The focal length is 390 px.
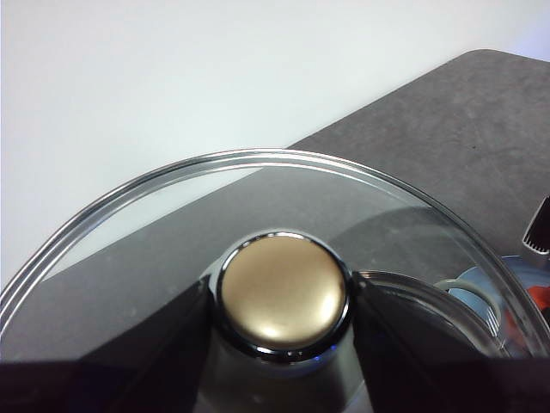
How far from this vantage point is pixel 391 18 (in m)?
0.83

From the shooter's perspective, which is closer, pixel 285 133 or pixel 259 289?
pixel 259 289

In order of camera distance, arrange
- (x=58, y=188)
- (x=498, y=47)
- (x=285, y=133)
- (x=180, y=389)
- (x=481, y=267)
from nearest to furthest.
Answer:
1. (x=180, y=389)
2. (x=481, y=267)
3. (x=58, y=188)
4. (x=285, y=133)
5. (x=498, y=47)

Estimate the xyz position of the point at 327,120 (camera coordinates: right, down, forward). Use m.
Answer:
(0.104, -0.193, 0.874)

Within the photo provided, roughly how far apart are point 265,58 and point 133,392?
2.352 ft

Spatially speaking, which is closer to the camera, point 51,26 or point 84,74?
point 51,26

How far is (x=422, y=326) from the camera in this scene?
9.3cm

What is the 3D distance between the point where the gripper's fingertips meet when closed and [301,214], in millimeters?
486

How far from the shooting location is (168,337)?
0.09 metres

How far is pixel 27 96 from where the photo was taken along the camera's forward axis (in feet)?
1.77

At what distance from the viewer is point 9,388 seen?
0.172 feet

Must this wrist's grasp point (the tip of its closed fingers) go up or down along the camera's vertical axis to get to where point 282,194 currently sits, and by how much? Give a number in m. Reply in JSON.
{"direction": "up", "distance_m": 0.047}

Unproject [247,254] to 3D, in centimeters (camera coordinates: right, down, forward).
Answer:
(-1.0, 1.4, 11.8)

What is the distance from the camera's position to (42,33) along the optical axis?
50.6 centimetres

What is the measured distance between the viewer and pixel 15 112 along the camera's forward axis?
0.54 m

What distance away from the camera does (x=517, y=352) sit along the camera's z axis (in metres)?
0.17

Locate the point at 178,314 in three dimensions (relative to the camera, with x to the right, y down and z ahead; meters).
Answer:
(-0.026, 0.027, 0.100)

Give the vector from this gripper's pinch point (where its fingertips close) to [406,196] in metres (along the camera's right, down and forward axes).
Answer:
(0.063, -0.032, 0.063)

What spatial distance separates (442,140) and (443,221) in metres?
0.65

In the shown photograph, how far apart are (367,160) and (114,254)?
489 mm

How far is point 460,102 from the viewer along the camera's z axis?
2.828 feet

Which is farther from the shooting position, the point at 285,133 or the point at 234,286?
the point at 285,133

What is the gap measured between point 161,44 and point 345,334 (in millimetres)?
603

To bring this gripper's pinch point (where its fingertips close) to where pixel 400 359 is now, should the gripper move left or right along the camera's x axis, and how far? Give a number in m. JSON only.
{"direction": "right", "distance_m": 0.026}

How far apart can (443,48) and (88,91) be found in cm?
80.1

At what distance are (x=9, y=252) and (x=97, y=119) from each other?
0.27 m

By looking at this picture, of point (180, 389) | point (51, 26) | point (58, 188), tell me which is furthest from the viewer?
point (58, 188)
